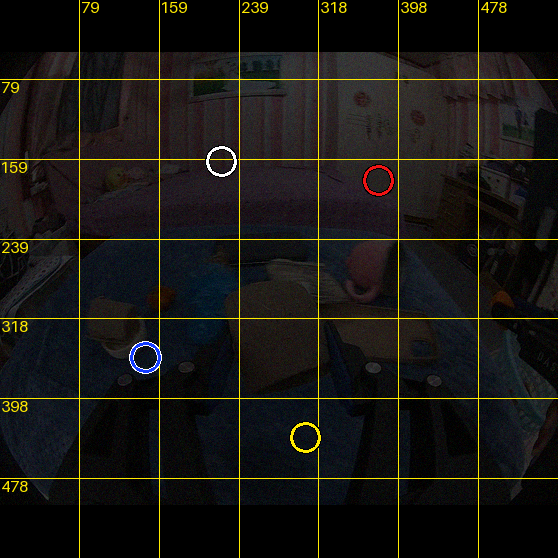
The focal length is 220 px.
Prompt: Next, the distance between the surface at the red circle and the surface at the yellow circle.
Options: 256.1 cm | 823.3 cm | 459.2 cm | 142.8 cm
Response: 256.1 cm

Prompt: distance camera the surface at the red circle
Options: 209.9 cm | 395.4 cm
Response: 209.9 cm

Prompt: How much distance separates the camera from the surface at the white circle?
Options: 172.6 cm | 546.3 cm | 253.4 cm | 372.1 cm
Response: 253.4 cm

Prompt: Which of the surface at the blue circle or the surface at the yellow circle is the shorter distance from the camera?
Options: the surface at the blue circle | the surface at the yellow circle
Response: the surface at the yellow circle

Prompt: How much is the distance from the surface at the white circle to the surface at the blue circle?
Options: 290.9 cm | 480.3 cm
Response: 290.9 cm

